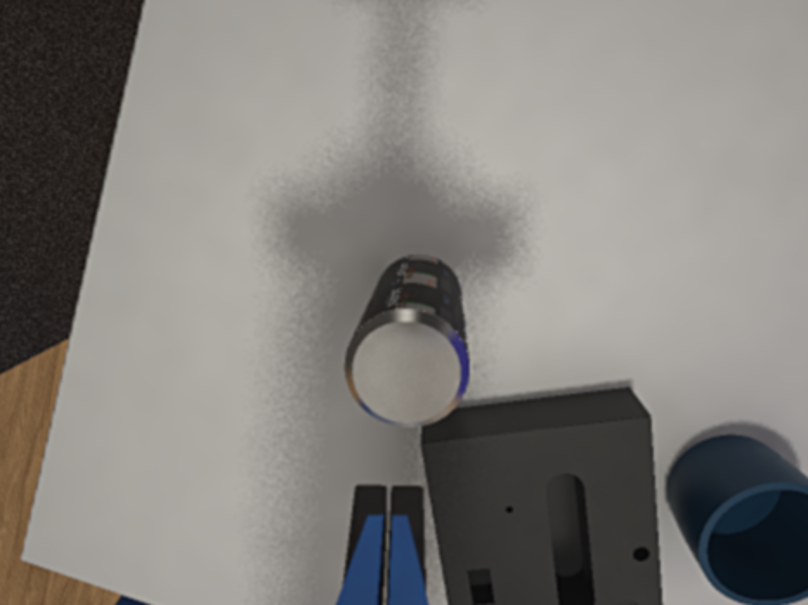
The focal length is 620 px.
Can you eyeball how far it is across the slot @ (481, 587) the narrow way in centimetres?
1.4

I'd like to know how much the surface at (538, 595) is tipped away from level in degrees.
0

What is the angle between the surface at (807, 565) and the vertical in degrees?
0

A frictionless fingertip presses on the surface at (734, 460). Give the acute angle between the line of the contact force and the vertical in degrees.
88

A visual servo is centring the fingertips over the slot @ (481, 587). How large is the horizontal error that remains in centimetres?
18.1

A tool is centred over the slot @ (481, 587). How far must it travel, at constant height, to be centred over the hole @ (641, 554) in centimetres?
10.0

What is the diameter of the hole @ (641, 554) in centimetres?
1.0

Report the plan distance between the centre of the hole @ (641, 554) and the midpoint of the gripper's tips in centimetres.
20.1

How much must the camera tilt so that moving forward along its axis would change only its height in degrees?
15

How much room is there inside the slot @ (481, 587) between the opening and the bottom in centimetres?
1.8

